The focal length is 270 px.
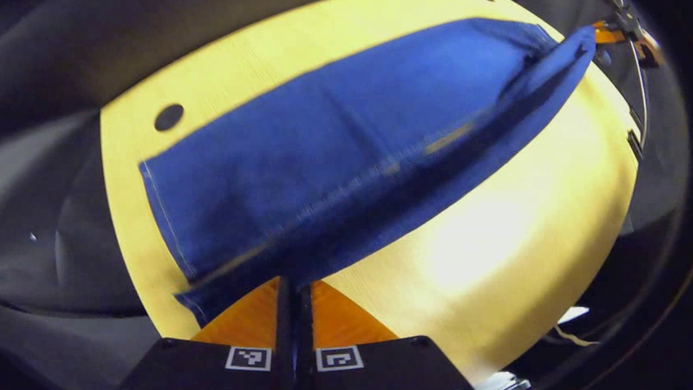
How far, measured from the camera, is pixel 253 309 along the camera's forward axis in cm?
11.0

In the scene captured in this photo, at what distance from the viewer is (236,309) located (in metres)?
0.107

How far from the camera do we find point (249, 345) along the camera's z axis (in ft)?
0.258

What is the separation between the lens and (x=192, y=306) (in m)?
0.188

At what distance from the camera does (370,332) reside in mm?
95

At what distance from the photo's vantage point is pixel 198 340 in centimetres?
7.6

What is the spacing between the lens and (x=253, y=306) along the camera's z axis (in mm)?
113
